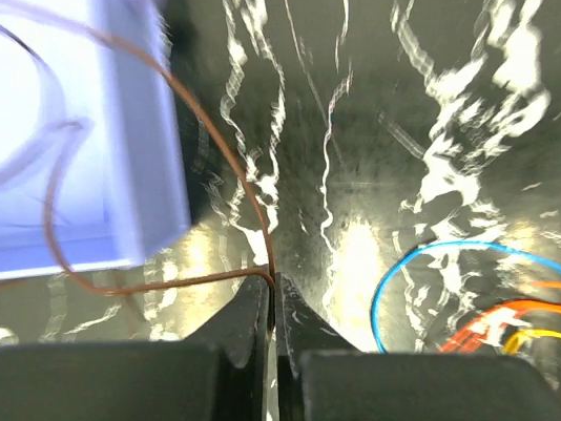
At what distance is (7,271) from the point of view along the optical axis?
0.15 meters

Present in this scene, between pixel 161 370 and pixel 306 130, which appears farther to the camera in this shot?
pixel 306 130

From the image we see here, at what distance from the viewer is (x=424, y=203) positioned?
0.699 ft

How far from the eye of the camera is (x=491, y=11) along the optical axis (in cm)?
20.2

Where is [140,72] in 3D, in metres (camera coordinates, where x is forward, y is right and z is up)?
(0.175, -0.059, 0.058)

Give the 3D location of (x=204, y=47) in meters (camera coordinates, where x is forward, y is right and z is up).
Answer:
(0.209, -0.038, 0.082)

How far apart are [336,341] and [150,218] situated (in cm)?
10.7

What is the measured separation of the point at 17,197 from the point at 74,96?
0.207ft

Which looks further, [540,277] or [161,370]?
[540,277]

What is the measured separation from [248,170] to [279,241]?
0.135ft

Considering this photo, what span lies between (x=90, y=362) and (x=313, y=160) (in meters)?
0.19

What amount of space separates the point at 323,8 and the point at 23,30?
15.1 cm

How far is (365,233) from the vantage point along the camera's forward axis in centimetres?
21.6

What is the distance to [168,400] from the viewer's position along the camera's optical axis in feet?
0.10

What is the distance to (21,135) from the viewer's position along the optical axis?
214 mm

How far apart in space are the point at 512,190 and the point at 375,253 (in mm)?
77

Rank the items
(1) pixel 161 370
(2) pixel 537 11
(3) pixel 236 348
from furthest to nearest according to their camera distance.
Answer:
(2) pixel 537 11 → (3) pixel 236 348 → (1) pixel 161 370

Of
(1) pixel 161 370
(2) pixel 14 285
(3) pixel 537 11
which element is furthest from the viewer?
(2) pixel 14 285

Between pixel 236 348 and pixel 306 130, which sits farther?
pixel 306 130

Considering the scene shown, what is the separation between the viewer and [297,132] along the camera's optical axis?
21.2 cm

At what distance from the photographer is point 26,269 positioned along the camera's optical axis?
0.496 ft

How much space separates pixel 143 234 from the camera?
15.4 centimetres

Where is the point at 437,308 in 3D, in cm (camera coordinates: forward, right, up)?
(21.9, 8.5, -5.3)
